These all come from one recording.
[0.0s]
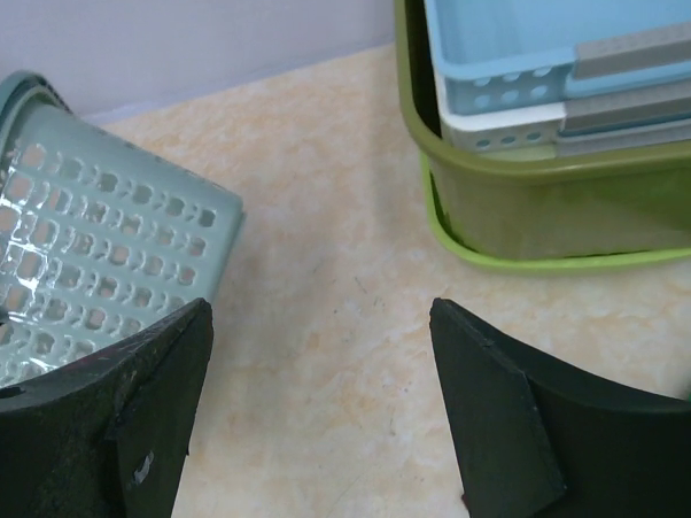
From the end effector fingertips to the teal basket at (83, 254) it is 22.9 centimeters.
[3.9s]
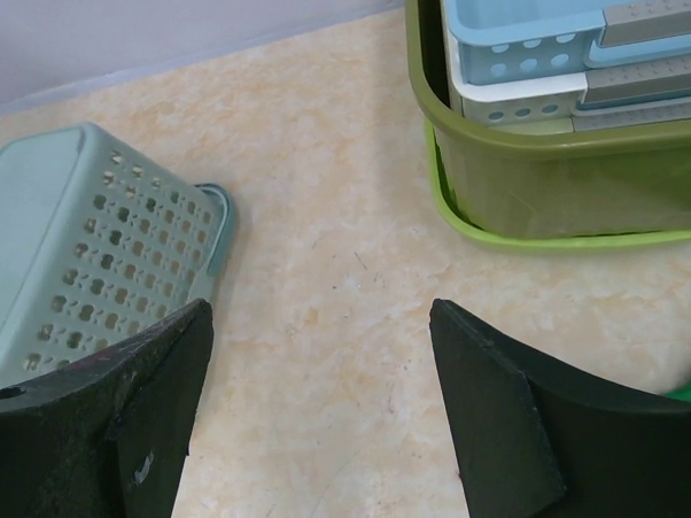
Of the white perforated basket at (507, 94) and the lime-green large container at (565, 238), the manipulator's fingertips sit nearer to the white perforated basket.
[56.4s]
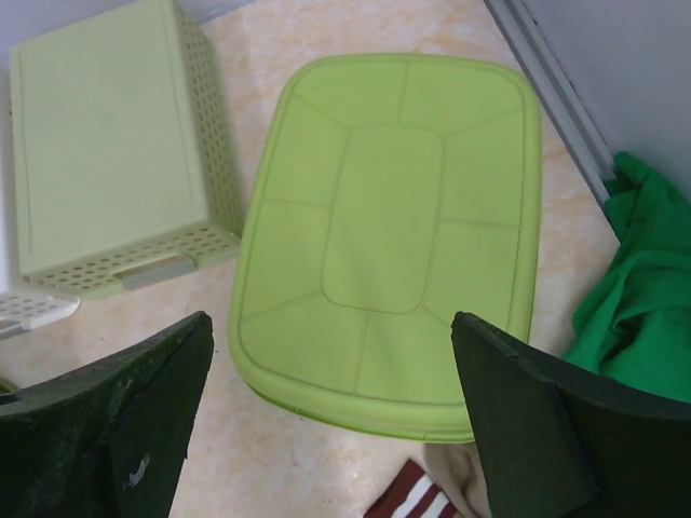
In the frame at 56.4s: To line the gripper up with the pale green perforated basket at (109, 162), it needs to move 22.0 centimeters left.
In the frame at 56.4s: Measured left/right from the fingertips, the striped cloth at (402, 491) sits 5.3 centimeters right.
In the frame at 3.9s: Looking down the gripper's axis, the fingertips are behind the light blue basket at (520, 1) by 24.9 centimeters.
